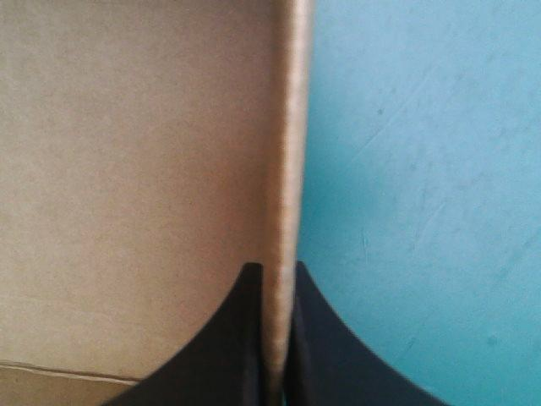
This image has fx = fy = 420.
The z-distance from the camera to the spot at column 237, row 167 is 0.175 m.
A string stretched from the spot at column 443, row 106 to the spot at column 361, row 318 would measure 0.102 m.
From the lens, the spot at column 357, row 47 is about 0.172 m away.
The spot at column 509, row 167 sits 0.179 m from the camera.
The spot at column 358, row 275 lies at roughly 0.193 m from the camera.
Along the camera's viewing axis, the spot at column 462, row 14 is 0.167 m out.
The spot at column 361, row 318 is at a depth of 0.197 m.
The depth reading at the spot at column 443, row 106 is 0.175 m.
